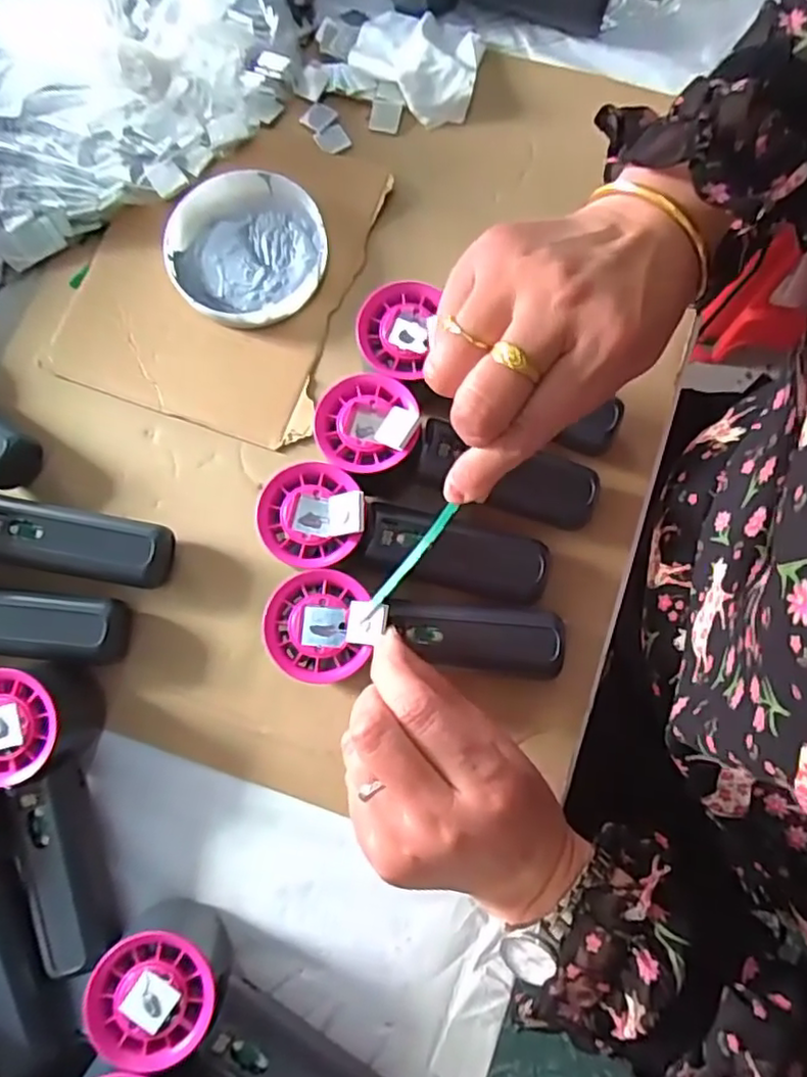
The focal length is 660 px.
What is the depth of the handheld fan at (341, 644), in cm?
35.4
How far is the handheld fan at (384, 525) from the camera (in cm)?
36.3
